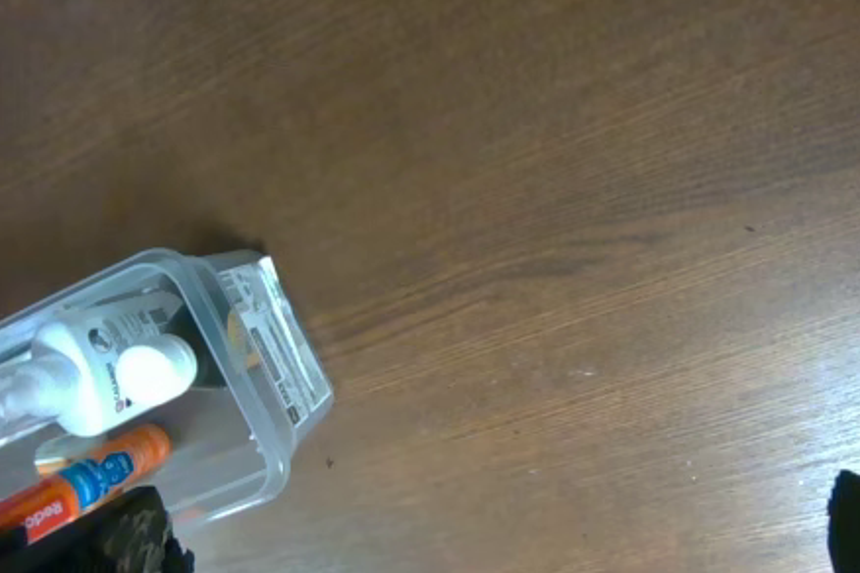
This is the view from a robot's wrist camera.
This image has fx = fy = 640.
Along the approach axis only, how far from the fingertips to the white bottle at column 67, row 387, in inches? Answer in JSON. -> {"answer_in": 7.1}
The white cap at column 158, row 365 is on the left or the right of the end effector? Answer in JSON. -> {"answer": "left"}
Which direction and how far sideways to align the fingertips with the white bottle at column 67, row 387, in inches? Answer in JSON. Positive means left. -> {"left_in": 7.7}
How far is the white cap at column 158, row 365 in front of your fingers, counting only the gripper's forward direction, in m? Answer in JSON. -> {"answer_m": 0.172}
